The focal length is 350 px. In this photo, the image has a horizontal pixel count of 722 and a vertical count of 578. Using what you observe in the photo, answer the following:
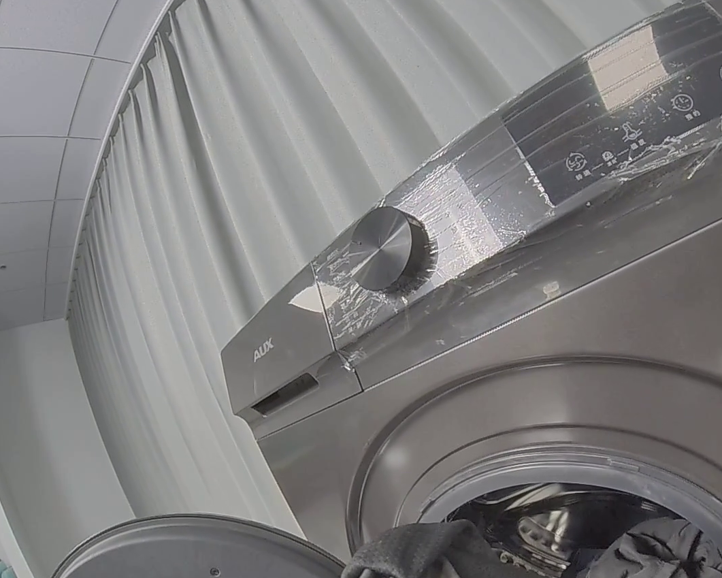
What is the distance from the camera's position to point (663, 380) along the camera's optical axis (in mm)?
155

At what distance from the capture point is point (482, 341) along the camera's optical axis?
219 mm

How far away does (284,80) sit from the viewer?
1079 millimetres

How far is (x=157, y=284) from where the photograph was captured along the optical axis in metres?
1.689

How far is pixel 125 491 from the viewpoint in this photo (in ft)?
9.441

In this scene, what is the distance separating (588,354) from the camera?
7.02 inches

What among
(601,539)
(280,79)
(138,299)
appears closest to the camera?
(601,539)

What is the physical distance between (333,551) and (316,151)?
94.7 centimetres

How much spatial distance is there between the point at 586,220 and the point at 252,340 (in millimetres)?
335

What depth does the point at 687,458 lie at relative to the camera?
145 mm

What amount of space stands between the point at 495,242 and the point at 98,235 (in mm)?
3231

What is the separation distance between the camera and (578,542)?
42.8cm

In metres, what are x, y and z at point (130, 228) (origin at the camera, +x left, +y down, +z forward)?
(1.364, -0.403, 1.961)

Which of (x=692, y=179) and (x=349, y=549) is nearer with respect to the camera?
(x=692, y=179)

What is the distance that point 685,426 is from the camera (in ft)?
0.482

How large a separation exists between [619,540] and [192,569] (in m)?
0.523

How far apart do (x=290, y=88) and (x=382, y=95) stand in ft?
1.135

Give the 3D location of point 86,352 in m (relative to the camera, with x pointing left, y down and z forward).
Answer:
(2.864, 0.526, 3.183)

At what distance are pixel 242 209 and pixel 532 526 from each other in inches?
47.85

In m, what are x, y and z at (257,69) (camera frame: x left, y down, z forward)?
(0.368, -0.777, 1.168)

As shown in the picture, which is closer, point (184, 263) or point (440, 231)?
point (440, 231)

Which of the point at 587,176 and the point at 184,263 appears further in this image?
the point at 184,263

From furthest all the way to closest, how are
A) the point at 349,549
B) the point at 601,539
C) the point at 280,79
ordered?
the point at 280,79, the point at 601,539, the point at 349,549
